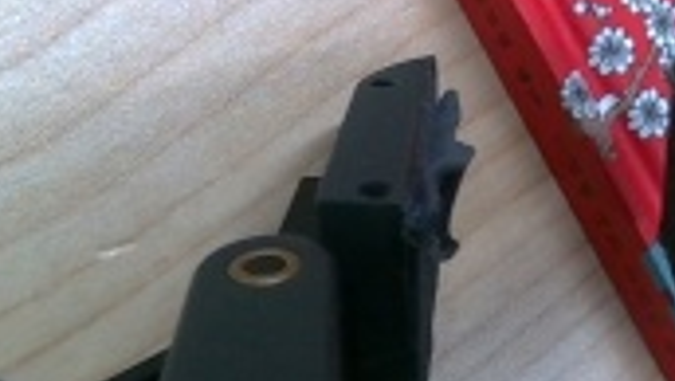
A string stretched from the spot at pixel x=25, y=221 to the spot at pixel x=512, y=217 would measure 5.9 cm.
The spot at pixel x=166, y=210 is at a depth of 9.9 cm.
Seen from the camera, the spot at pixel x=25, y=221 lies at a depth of 9.5 cm.
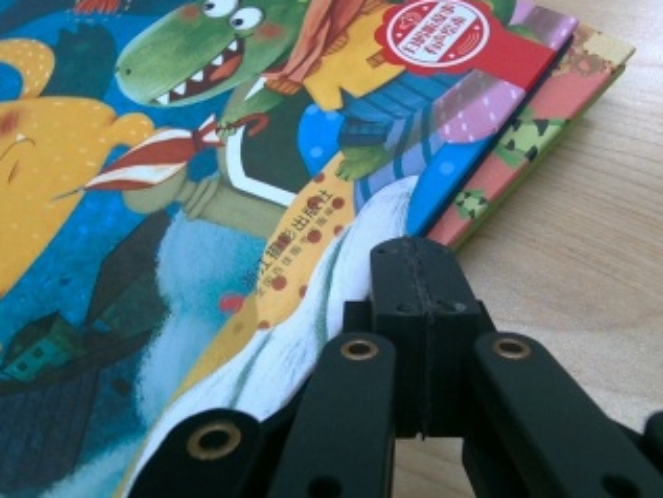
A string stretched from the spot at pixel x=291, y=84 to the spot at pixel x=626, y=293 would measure 10.8 cm.
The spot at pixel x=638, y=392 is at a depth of 10.5 cm.
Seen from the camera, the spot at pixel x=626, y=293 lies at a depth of 11.6 cm.
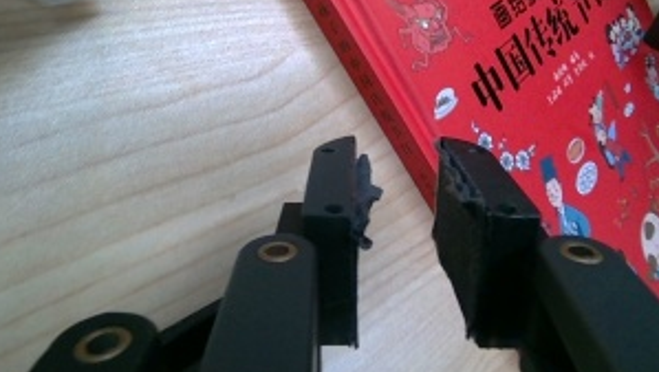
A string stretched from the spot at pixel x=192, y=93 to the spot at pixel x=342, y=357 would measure 8.1 cm.
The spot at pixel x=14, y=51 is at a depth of 10.1 cm.
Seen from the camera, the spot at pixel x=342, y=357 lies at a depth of 13.4 cm.
